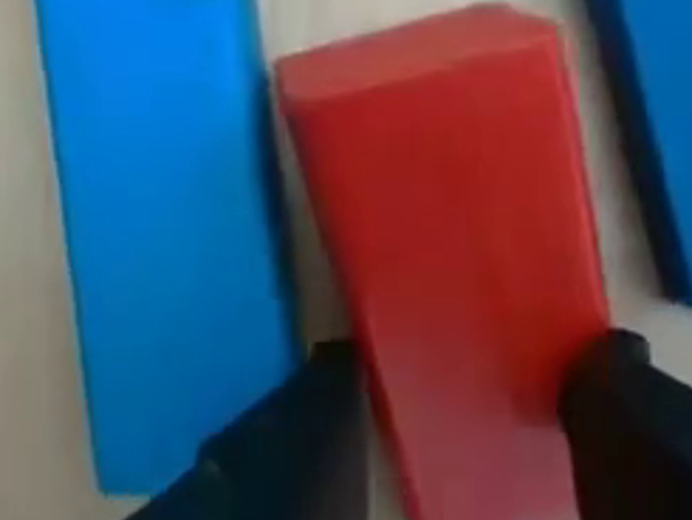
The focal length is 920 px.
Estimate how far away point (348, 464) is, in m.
0.089
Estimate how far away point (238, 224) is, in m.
0.095
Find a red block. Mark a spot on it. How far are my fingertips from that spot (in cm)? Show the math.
Where the fingertips would meet: at (466, 379), depth ≈ 10.9 cm
Red block: at (447, 247), depth ≈ 9.2 cm
Ahead = object depth − fingertip depth = 9.2 − 10.9 = -1.7 cm
Right of the fingertips ≈ -0.3 cm
Down from the fingertips ≈ -1.6 cm
Straight-line distance = √(ahead² + right² + down²) = √((-1.7)² + (-0.3)² + (-1.6)²) = 2.4 cm
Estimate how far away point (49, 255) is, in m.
0.112
